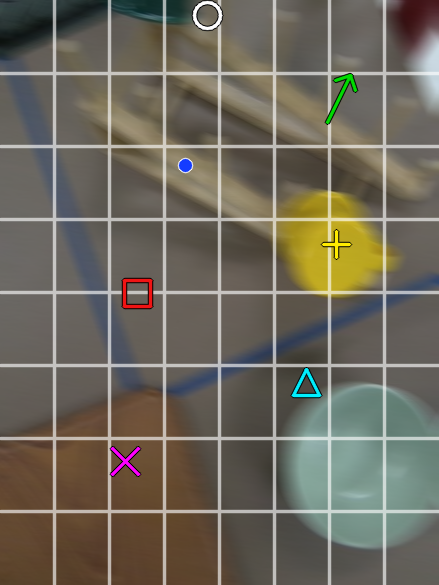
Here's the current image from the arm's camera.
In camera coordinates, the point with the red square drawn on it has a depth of 16.8 inches.
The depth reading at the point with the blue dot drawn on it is 14.2 inches.
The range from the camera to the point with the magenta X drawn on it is 15.7 inches.
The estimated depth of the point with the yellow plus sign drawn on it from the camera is 12.6 inches.
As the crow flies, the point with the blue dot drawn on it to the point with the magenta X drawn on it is 10.8 inches.
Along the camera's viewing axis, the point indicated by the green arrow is 17.7 inches out.
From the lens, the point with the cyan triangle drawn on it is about 16.4 inches away.
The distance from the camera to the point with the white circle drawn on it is 17.8 inches.
